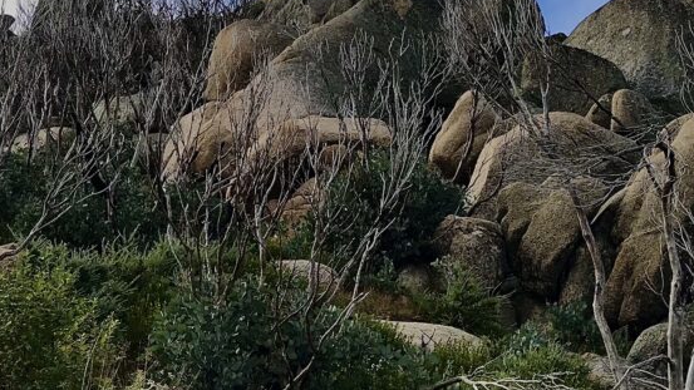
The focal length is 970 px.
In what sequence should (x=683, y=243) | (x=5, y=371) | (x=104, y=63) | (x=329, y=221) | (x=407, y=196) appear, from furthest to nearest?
(x=104, y=63)
(x=407, y=196)
(x=683, y=243)
(x=329, y=221)
(x=5, y=371)

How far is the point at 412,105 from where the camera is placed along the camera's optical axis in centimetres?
2132

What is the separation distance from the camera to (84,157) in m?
18.0

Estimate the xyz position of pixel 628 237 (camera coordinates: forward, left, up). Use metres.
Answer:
(16.65, -4.93, -0.74)

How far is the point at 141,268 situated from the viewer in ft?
49.1

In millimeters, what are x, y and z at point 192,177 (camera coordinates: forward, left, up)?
(20427, 3135, 350)

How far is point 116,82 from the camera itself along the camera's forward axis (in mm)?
24766

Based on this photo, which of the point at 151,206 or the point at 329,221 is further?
the point at 151,206

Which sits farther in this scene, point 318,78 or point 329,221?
point 318,78

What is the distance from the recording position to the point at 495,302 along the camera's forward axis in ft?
53.4

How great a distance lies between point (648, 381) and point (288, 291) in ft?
13.9

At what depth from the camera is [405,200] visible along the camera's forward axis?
1716cm

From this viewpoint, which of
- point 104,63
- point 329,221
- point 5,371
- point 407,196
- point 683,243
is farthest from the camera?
point 104,63

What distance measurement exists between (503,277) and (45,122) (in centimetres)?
1013

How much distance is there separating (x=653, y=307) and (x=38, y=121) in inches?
493

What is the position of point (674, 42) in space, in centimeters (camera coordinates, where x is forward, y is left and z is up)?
(2377, -818, 383)

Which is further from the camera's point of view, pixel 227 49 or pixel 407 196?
pixel 227 49

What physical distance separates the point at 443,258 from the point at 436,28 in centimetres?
1222

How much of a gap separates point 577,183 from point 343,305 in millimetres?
6205

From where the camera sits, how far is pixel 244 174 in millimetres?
12951

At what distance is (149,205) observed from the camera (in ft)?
62.2

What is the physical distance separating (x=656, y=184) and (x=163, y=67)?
15.9 metres

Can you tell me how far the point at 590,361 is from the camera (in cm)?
1342
